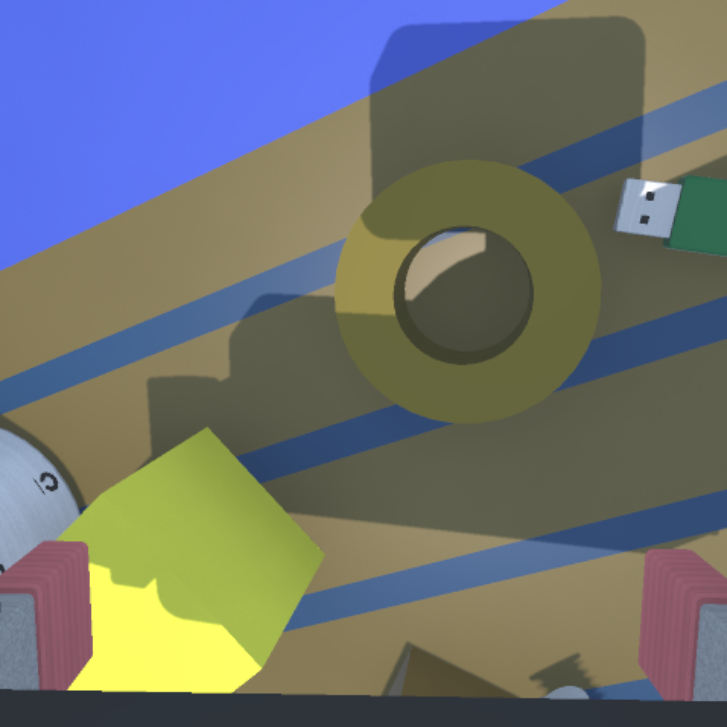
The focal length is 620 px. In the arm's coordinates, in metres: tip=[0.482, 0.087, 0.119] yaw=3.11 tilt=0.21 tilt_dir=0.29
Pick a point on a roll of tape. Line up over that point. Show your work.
Roll of tape: at (495, 367)
Going straight down, the gripper lands at: (410, 480)
Error right in the picture ≈ 0.022 m
Error up in the picture ≈ 0.037 m
Picture right, in the arm's axes = (cos(yaw), sin(yaw)) = (cos(3.11), sin(3.11)) = (-1.000, 0.032)
Picture up, in the arm's axes = (-sin(yaw), cos(yaw)) = (-0.032, -1.000)
Move = error right · picture right + error up · picture up = 0.022 · (-1.000, 0.032) + 0.037 · (-0.032, -1.000) = (-0.023, -0.036) m
New position = tip + move = (0.482, 0.087) + (-0.023, -0.036) = (0.459, 0.051) m
Distance to move = √((-0.023)² + (-0.036)²) = 0.043 m
Lined up before moving (within 0.02 m)? 0.043 ≥ 0.02, so no
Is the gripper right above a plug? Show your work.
Plug: at (724, 218)
Going straight down, the gripper lands at: (410, 480)
Error right in the picture ≈ 0.071 m
Error up in the picture ≈ 0.071 m
Picture right, in the arm's axes = (cos(yaw), sin(yaw)) = (cos(3.11), sin(3.11)) = (-1.000, 0.032)
Picture up, in the arm's axes = (-sin(yaw), cos(yaw)) = (-0.032, -1.000)
Move = error right · picture right + error up · picture up = 0.071 · (-1.000, 0.032) + 0.071 · (-0.032, -1.000) = (-0.073, -0.069) m
New position = tip + move = (0.482, 0.087) + (-0.073, -0.069) = (0.409, 0.018) m
Distance to move = √((-0.073)² + (-0.069)²) = 0.100 m
Lined up (within 0.02 m)? 0.100 ≥ 0.02, so no
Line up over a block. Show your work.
Block: at (189, 574)
Going straight down, the gripper lands at: (410, 480)
Error right in the picture ≈ -0.043 m
Error up in the picture ≈ -0.007 m
Picture right, in the arm's axes = (cos(yaw), sin(yaw)) = (cos(3.11), sin(3.11)) = (-1.000, 0.032)
Picture up, in the arm's axes = (-sin(yaw), cos(yaw)) = (-0.032, -1.000)
Move = error right · picture right + error up · picture up = -0.043 · (-1.000, 0.032) + (-0.007) · (-0.032, -1.000) = (0.043, 0.006) m
New position = tip + move = (0.482, 0.087) + (0.043, 0.006) = (0.525, 0.093) m
Distance to move = √(0.043² + 0.006²) = 0.043 m
Lined up before moving (within 0.02 m)? 0.043 ≥ 0.02, so no
